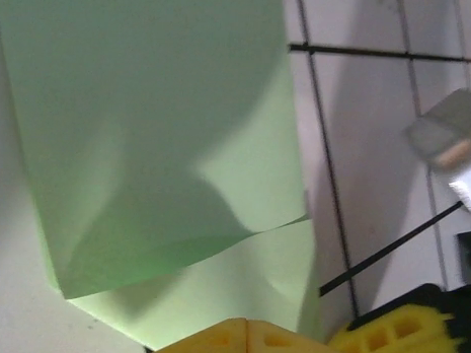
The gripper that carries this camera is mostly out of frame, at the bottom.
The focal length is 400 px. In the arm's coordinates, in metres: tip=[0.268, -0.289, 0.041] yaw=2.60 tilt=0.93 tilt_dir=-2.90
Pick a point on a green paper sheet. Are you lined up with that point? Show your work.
Green paper sheet: pixel (147, 55)
Spot straight below the gripper: (168, 323)
Gap right in the picture ≈ -0.011 m
Gap up in the picture ≈ 0.078 m
Picture right, in the arm's axes = (cos(yaw), sin(yaw)) = (cos(2.60), sin(2.60)) = (-0.857, 0.516)
Picture up, in the arm's axes = (-sin(yaw), cos(yaw)) = (-0.516, -0.857)
Move = gap right · picture right + gap up · picture up = -0.011 · (-0.857, 0.516) + 0.078 · (-0.516, -0.857) = (-0.031, -0.073) m
Goal = tip + move = (0.268, -0.289) + (-0.031, -0.073) = (0.237, -0.362) m
Distance to move = √((-0.031)² + (-0.073)²) = 0.079 m
Lined up (within 0.02 m)? 0.079 ≥ 0.02, so no
